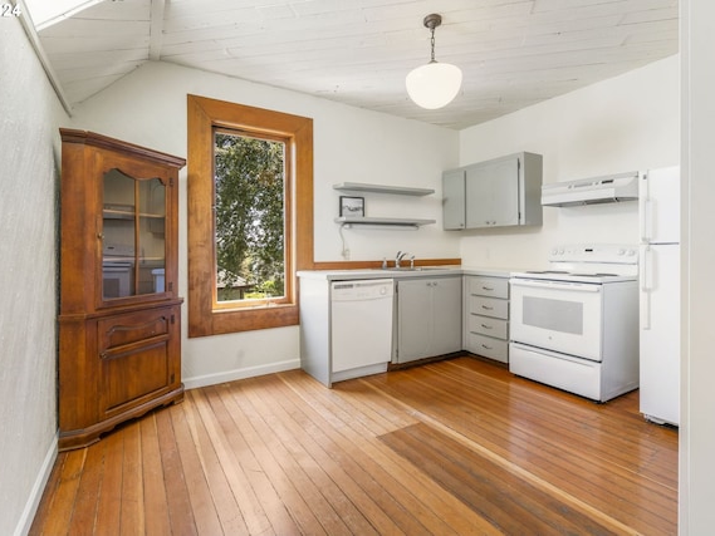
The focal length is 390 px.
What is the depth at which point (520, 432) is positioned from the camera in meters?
2.34

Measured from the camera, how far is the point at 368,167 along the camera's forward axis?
13.4 ft

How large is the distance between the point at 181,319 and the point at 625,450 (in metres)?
3.14

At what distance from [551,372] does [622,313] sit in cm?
69

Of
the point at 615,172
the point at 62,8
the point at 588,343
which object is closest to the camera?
the point at 62,8

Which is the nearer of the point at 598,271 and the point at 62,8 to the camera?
the point at 62,8

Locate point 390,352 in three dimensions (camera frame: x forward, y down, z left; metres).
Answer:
(3.50, 0.77, -0.30)

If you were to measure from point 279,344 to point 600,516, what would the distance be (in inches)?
105

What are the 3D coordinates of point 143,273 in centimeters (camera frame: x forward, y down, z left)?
(263, 3, 144)

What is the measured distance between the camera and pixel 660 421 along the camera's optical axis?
7.92 ft

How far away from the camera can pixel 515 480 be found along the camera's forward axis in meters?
1.86

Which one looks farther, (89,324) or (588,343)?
(588,343)

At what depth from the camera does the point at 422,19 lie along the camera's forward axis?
2.48 m

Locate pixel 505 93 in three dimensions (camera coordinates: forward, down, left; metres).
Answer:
(3.68, -1.68, -1.43)

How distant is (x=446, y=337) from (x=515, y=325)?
29.0 inches

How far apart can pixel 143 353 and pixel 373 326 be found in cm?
175

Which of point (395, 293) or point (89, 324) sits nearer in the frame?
point (89, 324)

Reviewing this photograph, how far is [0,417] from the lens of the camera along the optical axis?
1.39 metres

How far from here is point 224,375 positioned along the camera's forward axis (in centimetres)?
331

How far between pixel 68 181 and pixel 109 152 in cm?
29

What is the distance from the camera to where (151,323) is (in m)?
2.64

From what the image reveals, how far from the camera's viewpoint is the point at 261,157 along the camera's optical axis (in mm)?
3621

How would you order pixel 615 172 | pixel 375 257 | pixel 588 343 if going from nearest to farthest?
pixel 588 343 < pixel 615 172 < pixel 375 257
